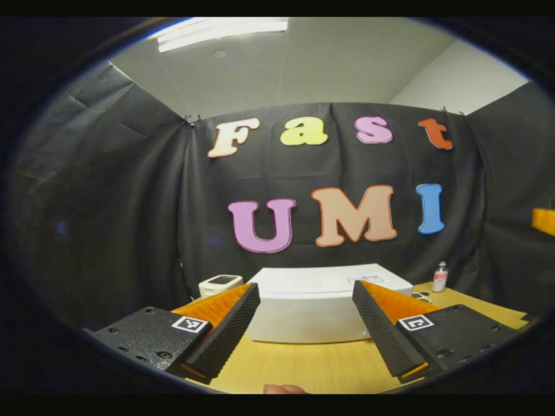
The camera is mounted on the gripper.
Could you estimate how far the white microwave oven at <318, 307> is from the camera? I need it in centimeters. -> 36.3 cm
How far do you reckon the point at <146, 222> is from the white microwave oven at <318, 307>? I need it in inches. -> 31.0 in
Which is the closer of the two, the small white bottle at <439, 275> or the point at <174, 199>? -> the small white bottle at <439, 275>
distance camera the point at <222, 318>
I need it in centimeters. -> 8.4 cm
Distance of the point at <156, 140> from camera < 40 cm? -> no
